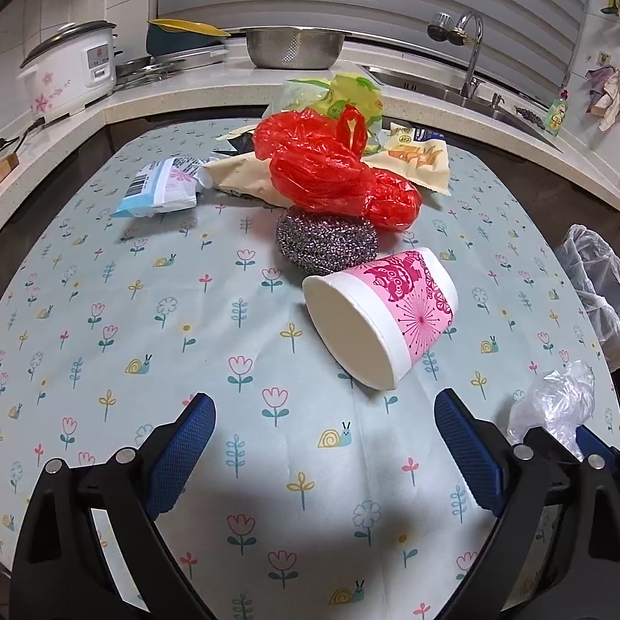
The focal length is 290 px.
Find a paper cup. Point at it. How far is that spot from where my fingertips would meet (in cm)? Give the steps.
Where the fingertips would meet: at (322, 386), depth ≈ 13.1 cm
Paper cup: at (381, 313), depth ≈ 15.1 cm
Ahead = object depth - fingertip depth = 15.1 - 13.1 = 2.0 cm
Right of the fingertips ≈ 3.1 cm
Down from the fingertips ≈ -3.3 cm
Distance = √(ahead² + right² + down²) = √(2.0² + 3.1² + (-3.3)²) = 4.9 cm
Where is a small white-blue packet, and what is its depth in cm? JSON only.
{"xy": [166, 186], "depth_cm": 22.1}
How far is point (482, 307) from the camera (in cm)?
22.5
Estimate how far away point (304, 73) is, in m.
0.48
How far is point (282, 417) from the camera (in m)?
0.16
